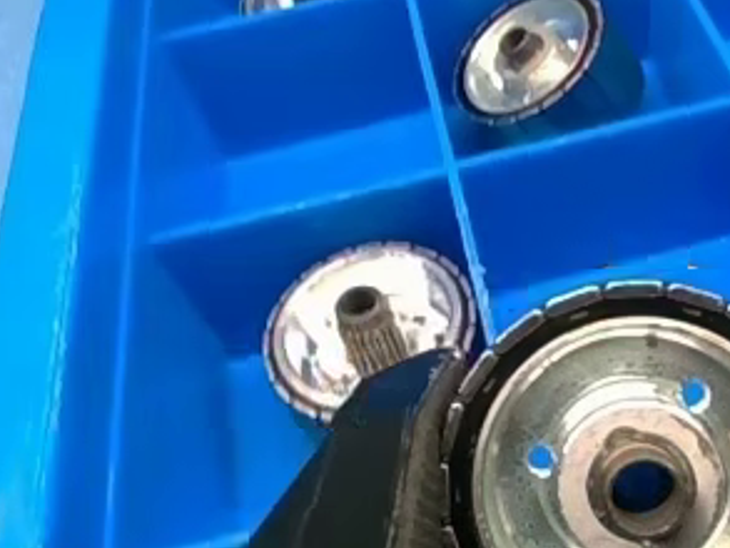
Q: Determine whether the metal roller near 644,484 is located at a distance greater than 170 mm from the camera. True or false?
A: false
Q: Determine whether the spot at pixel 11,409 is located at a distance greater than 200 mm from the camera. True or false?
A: false
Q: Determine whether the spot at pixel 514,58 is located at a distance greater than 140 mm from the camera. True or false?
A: true
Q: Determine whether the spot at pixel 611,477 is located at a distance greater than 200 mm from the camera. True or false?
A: false
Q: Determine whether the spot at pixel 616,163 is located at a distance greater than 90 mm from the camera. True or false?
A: true
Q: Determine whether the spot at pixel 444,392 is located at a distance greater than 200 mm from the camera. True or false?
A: false
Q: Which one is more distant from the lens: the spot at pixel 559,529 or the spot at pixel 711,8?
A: The spot at pixel 711,8 is the more distant one.
